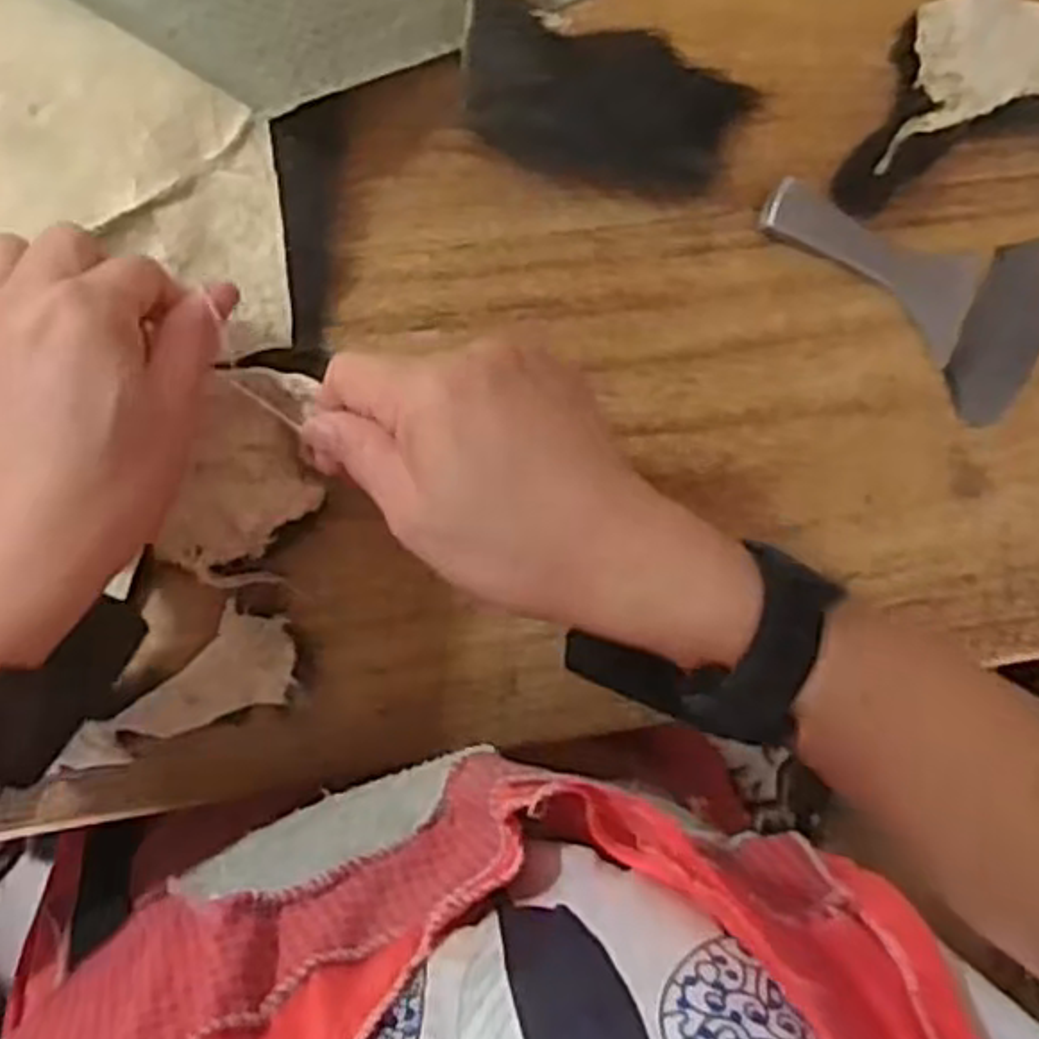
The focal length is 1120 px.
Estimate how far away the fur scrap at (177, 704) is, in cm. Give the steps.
Opposite edges: (55, 776), (243, 612)
Actual span ≈ 9.7 cm
Apparent span = √((243 − 55)² + (776 − 612)²) = 249 px
Distance from the camera = focal length × actual span / apparent span = 1120 × 9.7 / 249 = 43.6 cm
